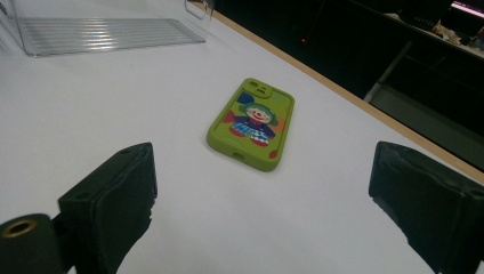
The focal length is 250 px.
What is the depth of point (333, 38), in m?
1.69
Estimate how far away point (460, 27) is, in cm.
122.4
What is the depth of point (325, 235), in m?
0.20
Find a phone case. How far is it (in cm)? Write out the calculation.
Location: (248, 131)
Edges: (224, 109), (286, 137)
Size in the image = sqrt((286 - 224)^2 + (137 - 109)^2) = 68 px
Real size ≈ 7.3 cm
Depth = focal length * real size / size in the image = 250 * 7.3 / 68 = 26.8 cm
